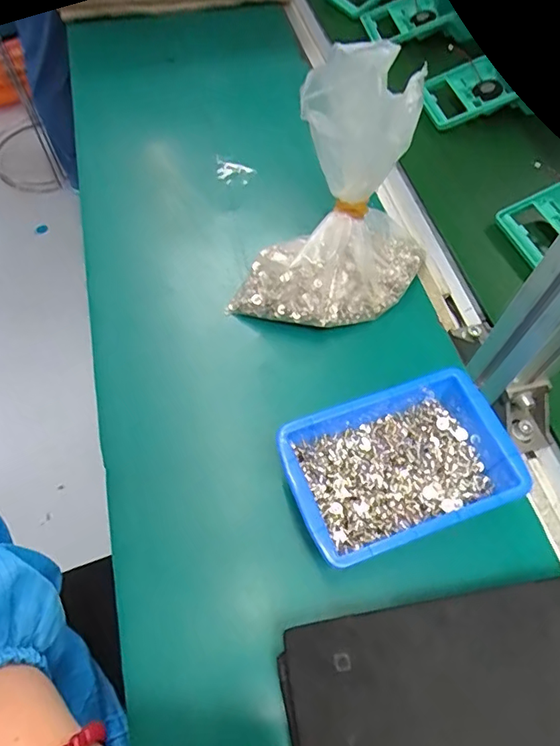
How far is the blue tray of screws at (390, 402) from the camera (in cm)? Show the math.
Opposite edges: (296, 507), (502, 424)
True size ≈ 15.8 cm
Size in pixels = √((502 - 296)² + (507 - 424)²) = 222 px
Focal length ≈ 490 px
Distance = focal length × true size / size in pixels = 490 × 15.8 / 222 = 34.9 cm
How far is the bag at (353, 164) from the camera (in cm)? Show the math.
Opposite edges: (400, 46), (304, 326)
True size ≈ 23.1 cm
Size in pixels = √((400 - 304)² + (326 - 46)²) = 296 px
Distance = focal length × true size / size in pixels = 490 × 23.1 / 296 = 38.2 cm
